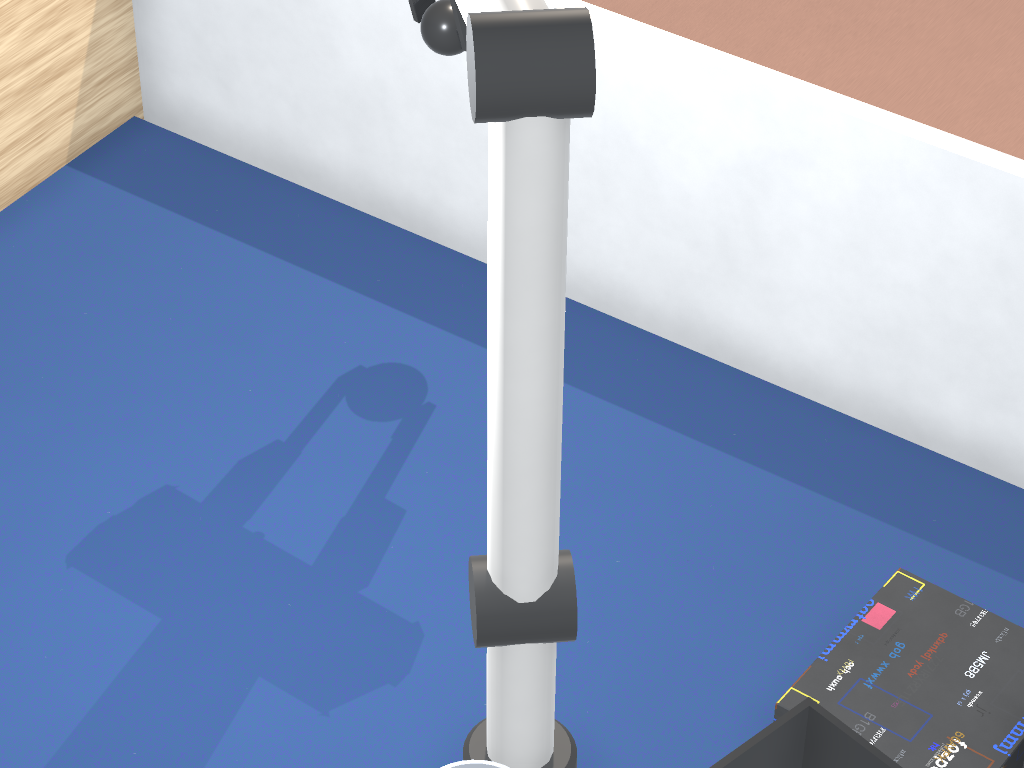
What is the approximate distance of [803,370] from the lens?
200.9cm

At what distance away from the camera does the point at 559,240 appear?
1.39 m

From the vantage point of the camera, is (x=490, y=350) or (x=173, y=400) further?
(x=173, y=400)

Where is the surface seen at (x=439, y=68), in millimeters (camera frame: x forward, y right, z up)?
(2057, -58, 253)

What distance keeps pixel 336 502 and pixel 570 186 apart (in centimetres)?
33.6

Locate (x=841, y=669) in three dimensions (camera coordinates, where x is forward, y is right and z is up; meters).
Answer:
(1.714, 0.220, -0.190)

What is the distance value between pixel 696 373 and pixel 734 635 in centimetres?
28.5

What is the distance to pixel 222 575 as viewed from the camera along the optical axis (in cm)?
183.8

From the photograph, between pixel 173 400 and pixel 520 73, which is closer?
pixel 520 73

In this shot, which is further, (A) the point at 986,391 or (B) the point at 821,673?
(A) the point at 986,391

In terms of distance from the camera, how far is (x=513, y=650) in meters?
1.58

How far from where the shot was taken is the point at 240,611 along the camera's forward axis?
181.1cm

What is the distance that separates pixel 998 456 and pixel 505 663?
0.52 m

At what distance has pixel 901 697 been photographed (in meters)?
1.70

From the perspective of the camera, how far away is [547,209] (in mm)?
1368

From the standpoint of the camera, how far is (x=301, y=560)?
1.85 metres

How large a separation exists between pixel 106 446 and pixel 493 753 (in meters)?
0.46

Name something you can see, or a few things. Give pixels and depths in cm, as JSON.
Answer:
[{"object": "ball", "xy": [440, 29], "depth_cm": 191.8}]
